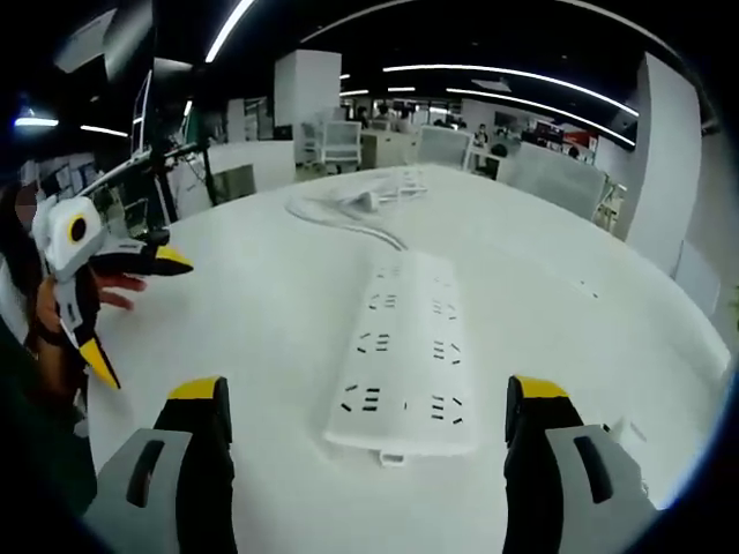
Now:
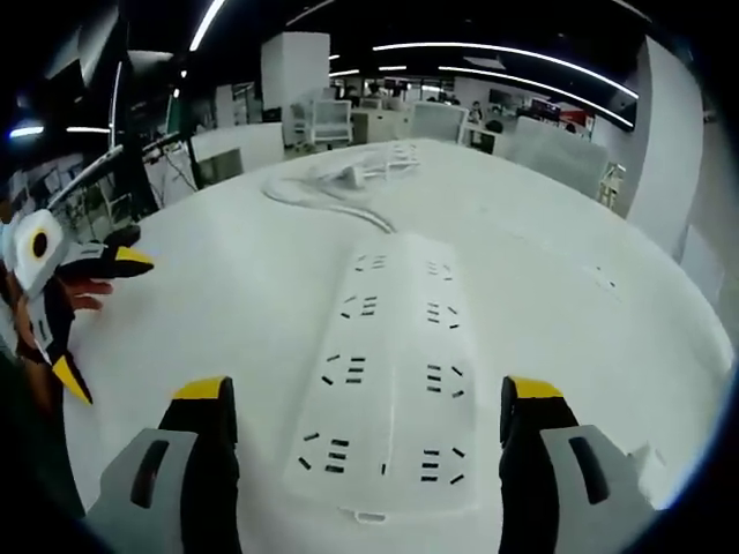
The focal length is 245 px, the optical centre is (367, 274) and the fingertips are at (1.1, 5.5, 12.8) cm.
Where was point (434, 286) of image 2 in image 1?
[438, 299]
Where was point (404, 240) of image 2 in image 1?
[414, 257]
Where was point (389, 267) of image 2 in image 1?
[401, 281]
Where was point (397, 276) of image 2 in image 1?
[408, 289]
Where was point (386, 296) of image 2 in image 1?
[398, 308]
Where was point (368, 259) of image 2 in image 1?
[383, 274]
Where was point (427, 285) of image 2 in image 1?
[433, 298]
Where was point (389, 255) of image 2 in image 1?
[401, 271]
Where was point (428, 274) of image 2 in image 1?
[434, 288]
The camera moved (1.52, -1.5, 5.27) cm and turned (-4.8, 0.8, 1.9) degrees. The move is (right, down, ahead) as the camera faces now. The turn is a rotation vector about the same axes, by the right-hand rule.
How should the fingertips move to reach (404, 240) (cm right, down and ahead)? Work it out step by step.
Same point in image 1: (414, 257)
Lens distortion: small
Corrected for the turn = (414, 257) rotated by (4.8, -0.8, -1.9) degrees = (410, 235)
Parallax in x = 410 - 404 = 6 px, too small to triangulate
Depth by eye ~ 21.7 cm
Right of the camera = (x - centre x) * depth / focal length = (404 - 367) * 21.7 / 245 = 3.3 cm
Down from the camera = (y - centre y) * depth / focal length = (240 - 274) * 21.7 / 245 = -3.0 cm
Offset = (right, down, depth) - fingertips = (3.3, -3.0, 21.7) - (1.1, 5.5, 12.8) = (2.2, -8.5, 8.9) cm
Would the fingertips close on that exact spot? no
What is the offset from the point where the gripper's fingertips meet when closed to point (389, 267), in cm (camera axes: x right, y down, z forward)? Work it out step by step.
Same point in image 1: (401, 281)
Lens distortion: small
Corrected for the turn = (401, 281) rotated by (4.8, -0.8, -1.9) degrees = (397, 259)
Parallax in x = 397 - 389 = 8 px, too small to triangulate
Depth by eye ~ 18.4 cm
Right of the camera = (x - centre x) * depth / focal length = (389 - 367) * 18.4 / 245 = 1.7 cm
Down from the camera = (y - centre y) * depth / focal length = (267 - 274) * 18.4 / 245 = -0.5 cm
Offset = (right, down, depth) - fingertips = (1.7, -0.5, 18.4) - (1.1, 5.5, 12.8) = (0.6, -6.0, 5.6) cm
Would the fingertips close on that exact spot? no
